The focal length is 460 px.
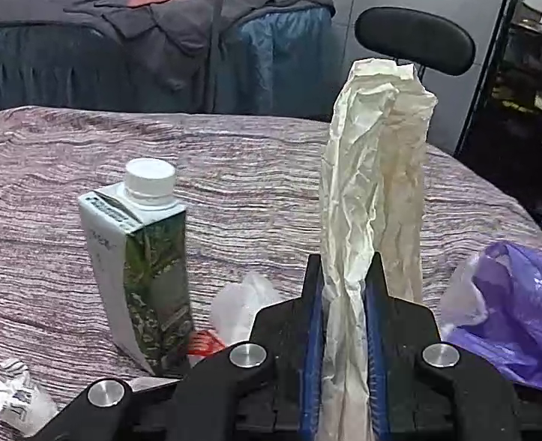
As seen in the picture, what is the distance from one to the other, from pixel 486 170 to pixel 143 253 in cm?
77.9

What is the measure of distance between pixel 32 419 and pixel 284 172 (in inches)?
12.15

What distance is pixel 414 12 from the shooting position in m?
1.000

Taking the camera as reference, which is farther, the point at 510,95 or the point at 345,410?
the point at 510,95

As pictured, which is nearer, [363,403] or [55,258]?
[363,403]

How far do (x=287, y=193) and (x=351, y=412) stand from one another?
13.03 inches

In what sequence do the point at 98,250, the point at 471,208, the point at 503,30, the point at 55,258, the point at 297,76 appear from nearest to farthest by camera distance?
the point at 98,250
the point at 55,258
the point at 471,208
the point at 503,30
the point at 297,76

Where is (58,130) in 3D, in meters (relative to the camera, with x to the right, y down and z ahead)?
(-0.260, -0.098, 0.508)

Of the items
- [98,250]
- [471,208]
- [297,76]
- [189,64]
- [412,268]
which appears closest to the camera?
[412,268]

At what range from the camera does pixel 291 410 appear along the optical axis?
0.073 m

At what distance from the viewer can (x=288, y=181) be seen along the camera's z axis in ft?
1.400

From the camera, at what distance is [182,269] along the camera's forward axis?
25.7 centimetres

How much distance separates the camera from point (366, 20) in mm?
1063

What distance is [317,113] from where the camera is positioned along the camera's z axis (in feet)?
3.969

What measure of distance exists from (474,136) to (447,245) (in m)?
0.526

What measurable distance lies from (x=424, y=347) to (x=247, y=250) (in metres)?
0.294

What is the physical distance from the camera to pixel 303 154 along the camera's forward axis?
1.493 feet

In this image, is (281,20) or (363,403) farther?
(281,20)

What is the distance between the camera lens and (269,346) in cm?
8.8

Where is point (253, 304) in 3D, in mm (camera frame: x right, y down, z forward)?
(-13, 57, 306)

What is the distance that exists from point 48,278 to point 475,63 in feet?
3.837

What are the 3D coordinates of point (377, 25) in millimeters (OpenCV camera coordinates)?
(258, -484, 1049)

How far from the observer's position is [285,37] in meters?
0.926
